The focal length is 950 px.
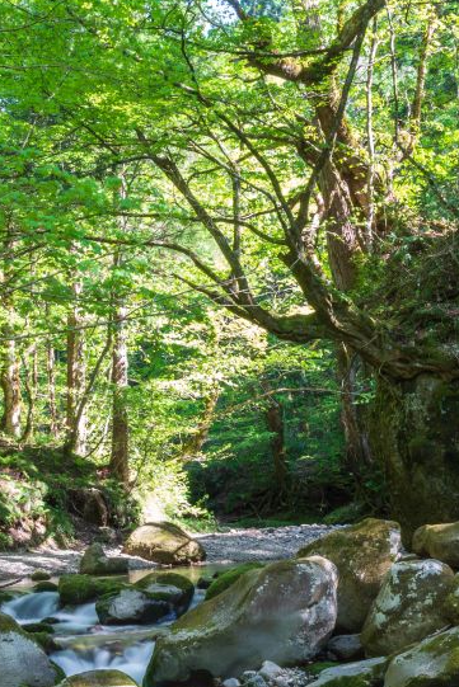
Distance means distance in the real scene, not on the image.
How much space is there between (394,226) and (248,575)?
7581 millimetres

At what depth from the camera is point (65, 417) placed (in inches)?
1029

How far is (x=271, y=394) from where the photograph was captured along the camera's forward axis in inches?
851

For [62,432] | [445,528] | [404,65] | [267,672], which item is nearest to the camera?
[267,672]

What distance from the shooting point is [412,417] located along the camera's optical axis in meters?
13.1

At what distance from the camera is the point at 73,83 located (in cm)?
1018

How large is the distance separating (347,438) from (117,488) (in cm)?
678

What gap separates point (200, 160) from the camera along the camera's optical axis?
56.0ft

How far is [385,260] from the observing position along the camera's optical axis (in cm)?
1452

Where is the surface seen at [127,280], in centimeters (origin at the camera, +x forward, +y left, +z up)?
(1401, 144, 87)

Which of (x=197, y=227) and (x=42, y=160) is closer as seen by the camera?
(x=42, y=160)

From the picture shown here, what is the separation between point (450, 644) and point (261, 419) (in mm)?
19915

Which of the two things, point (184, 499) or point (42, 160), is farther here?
point (184, 499)

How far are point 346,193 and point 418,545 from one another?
6.53m

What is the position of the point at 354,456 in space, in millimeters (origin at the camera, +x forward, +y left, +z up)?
(17058, -2274, -2068)

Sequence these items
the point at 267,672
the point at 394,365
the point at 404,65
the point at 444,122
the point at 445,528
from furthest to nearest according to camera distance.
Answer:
the point at 404,65, the point at 444,122, the point at 394,365, the point at 445,528, the point at 267,672

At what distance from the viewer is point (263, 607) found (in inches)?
343

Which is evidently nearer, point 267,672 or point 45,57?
point 267,672

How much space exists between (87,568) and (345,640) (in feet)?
23.0

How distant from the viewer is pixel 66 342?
23.6 m

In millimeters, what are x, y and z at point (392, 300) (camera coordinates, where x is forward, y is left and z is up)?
(14129, -2420, 619)

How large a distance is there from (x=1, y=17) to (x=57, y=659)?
6.18 metres

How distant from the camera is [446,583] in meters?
8.39
